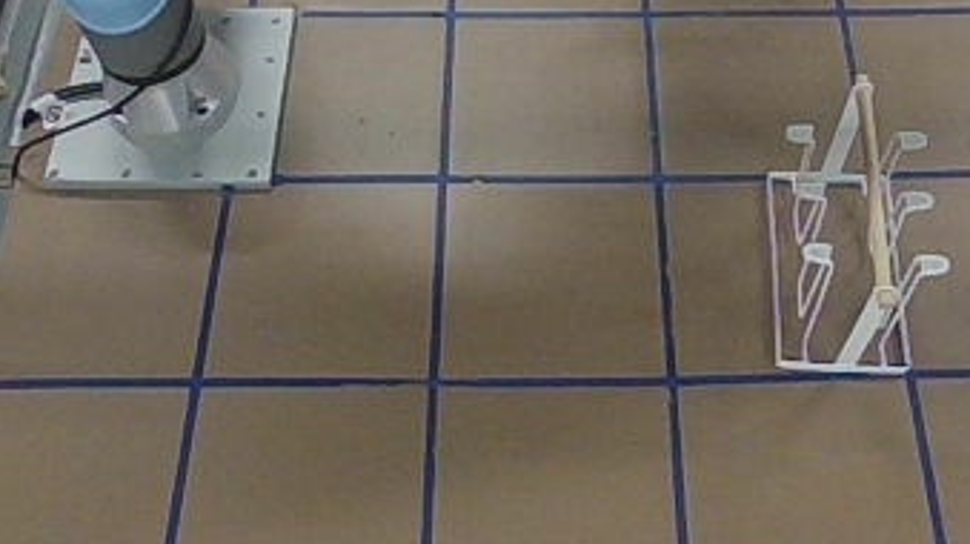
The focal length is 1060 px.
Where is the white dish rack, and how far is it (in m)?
(848, 284), 1.107 m
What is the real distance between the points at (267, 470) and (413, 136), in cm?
40.7
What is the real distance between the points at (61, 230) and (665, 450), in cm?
69.0
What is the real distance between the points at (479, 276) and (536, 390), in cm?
14.3
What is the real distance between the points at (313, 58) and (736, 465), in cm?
67.9
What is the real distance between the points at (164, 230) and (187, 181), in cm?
6.3
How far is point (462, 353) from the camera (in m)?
1.077
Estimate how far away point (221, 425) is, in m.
1.042
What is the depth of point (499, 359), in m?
1.074
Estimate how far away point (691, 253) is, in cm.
113.5
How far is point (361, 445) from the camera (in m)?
1.029
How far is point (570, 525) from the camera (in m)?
0.992
